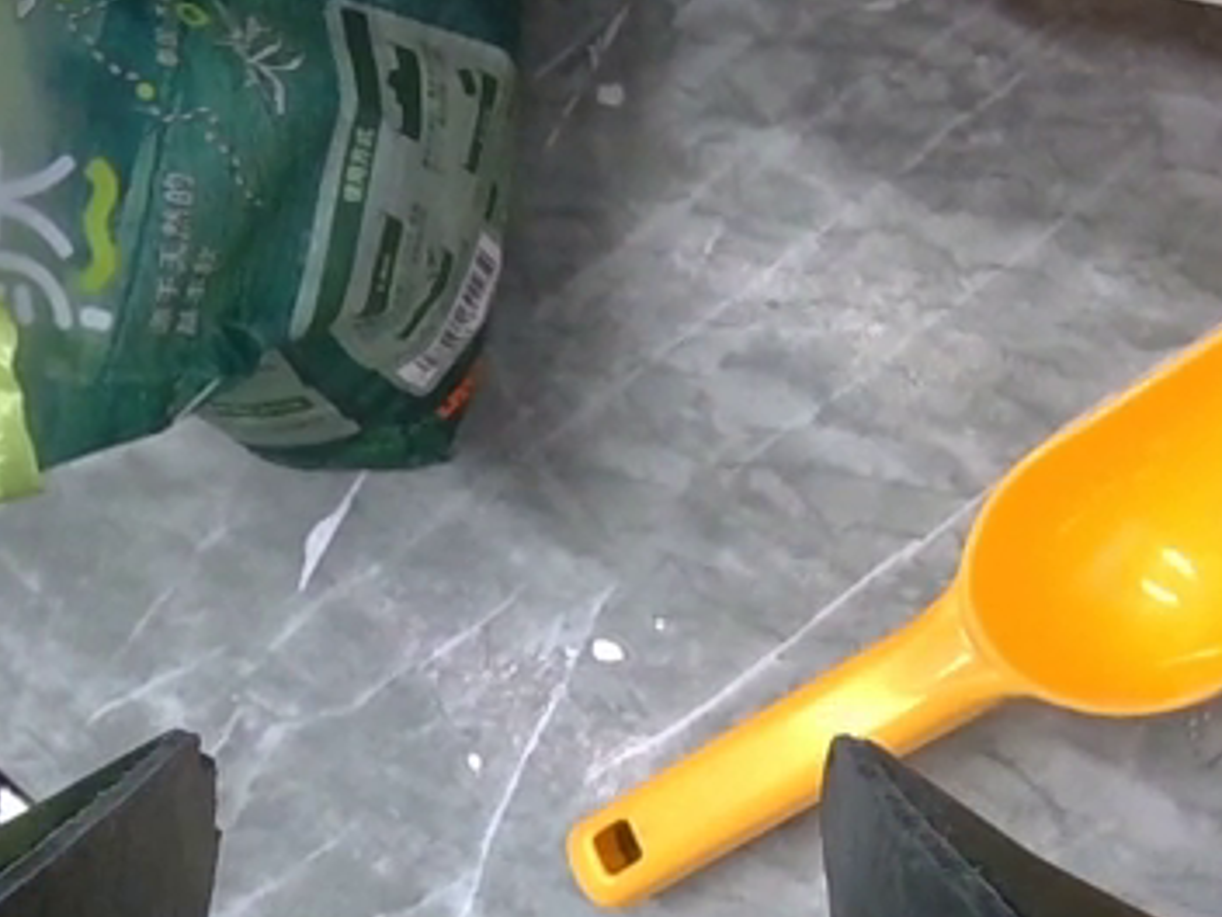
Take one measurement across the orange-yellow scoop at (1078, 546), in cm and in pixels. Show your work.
Physical size ≈ 5.7 cm
Opposite edges: (1028, 458), (1171, 708)
Apparent size = √((1171 - 1028)² + (708 - 458)²) = 288 px
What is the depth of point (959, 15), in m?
0.320
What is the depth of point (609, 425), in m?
0.345
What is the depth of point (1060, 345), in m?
0.308
